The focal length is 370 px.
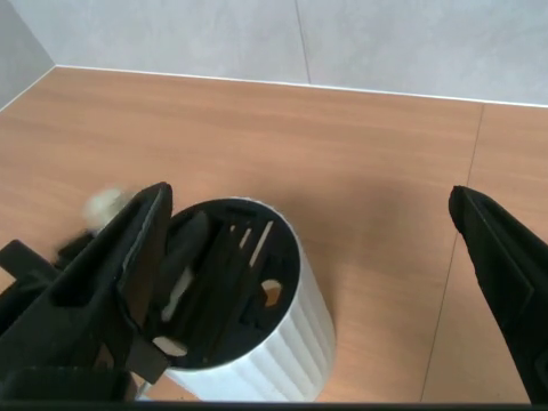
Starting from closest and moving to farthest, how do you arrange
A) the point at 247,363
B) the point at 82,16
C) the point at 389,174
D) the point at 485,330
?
the point at 247,363
the point at 485,330
the point at 389,174
the point at 82,16

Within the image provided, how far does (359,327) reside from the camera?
1.452ft

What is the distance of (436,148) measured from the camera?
0.543 metres

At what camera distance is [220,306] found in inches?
11.02

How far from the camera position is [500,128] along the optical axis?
0.542 m

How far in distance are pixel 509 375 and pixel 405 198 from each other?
24.6 centimetres

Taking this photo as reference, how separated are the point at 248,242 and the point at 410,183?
0.320 metres

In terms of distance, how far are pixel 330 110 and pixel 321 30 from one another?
0.130 meters

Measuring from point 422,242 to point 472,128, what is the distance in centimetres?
19.9

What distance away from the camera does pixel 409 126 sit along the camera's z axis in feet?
1.891

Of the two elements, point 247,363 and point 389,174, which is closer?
point 247,363

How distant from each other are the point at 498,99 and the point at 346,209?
0.302m

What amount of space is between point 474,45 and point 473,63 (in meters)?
0.029

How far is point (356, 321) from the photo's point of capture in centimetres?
44.8

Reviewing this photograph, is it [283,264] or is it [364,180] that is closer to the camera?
[283,264]

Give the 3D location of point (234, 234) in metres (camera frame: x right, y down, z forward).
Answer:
(-0.032, 0.024, 0.312)

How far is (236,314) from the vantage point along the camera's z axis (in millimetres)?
274

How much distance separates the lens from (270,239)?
304 millimetres

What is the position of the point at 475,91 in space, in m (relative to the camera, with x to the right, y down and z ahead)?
(0.320, -0.180, 0.579)

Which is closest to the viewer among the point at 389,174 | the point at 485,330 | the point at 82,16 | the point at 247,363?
the point at 247,363

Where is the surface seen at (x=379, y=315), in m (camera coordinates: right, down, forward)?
(0.127, 0.133, 0.445)

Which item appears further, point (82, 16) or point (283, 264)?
point (82, 16)

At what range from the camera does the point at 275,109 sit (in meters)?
0.684
